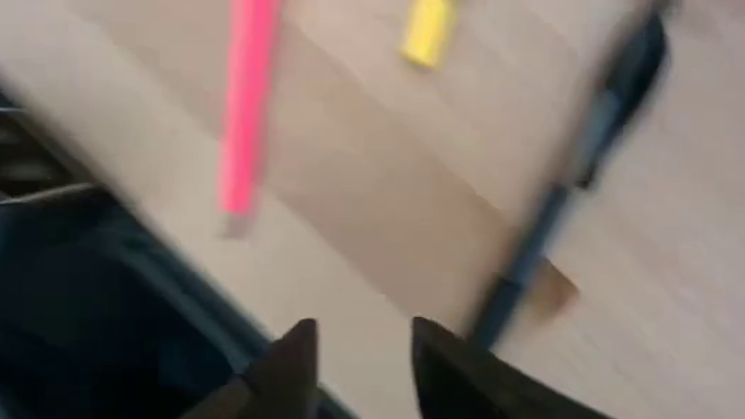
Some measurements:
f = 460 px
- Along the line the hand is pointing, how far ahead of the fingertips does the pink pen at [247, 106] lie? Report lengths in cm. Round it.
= 7
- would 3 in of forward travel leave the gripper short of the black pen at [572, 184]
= no
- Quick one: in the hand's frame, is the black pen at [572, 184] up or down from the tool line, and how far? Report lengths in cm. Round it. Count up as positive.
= 3
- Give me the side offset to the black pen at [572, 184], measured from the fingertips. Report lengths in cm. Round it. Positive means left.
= -6
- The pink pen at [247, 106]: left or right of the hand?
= left
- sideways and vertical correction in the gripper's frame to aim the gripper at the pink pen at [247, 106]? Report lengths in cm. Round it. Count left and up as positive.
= [4, 5]
